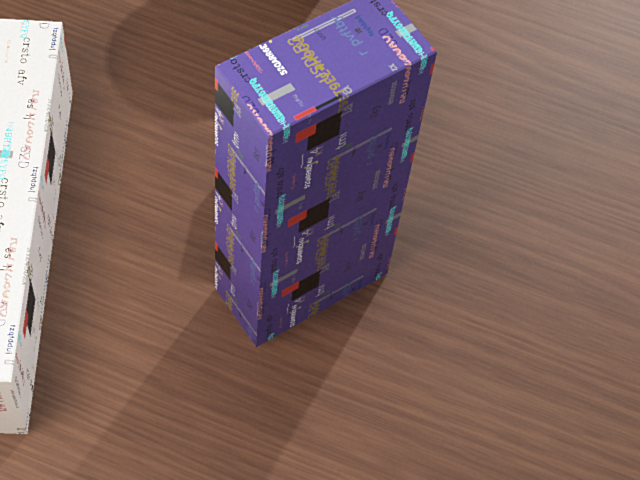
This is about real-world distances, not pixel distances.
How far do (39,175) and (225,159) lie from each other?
0.403 feet

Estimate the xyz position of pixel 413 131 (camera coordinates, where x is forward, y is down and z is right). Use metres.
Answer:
(0.630, -0.049, 0.042)

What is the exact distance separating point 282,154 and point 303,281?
0.131 m

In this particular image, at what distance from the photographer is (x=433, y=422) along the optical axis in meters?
0.710

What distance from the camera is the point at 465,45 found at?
83.4 cm

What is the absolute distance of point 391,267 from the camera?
2.474 feet

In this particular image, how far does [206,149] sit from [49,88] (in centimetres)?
10.4

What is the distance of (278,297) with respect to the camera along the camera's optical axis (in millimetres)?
689

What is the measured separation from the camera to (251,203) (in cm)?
61.6

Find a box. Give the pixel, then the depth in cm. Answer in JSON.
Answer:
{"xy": [315, 161], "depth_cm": 59.6}

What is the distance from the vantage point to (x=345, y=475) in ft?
2.273

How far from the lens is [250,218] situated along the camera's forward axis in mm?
627

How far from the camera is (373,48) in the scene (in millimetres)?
581

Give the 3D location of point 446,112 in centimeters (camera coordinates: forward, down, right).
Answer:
(80.8, -7.4, 7.4)

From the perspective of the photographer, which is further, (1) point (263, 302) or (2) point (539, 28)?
(2) point (539, 28)

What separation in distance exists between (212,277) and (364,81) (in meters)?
0.206

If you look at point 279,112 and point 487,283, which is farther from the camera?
point 487,283

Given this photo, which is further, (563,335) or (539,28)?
(539,28)
